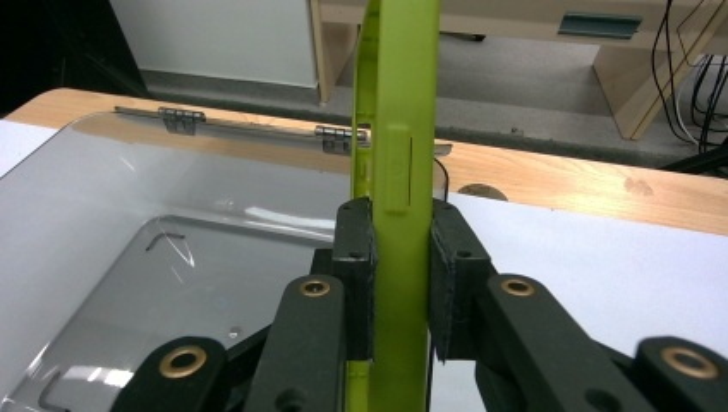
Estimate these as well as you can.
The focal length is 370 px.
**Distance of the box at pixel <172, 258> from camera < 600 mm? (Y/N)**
Y

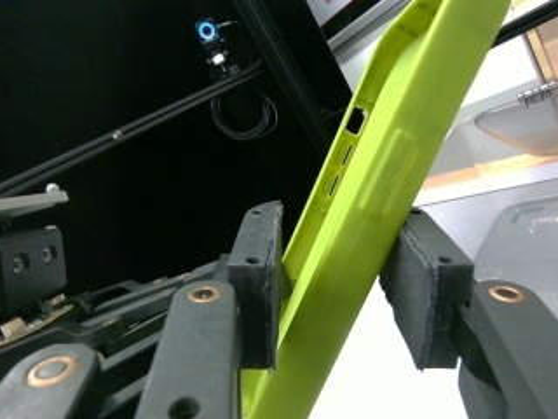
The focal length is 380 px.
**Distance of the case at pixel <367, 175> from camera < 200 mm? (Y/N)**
Y

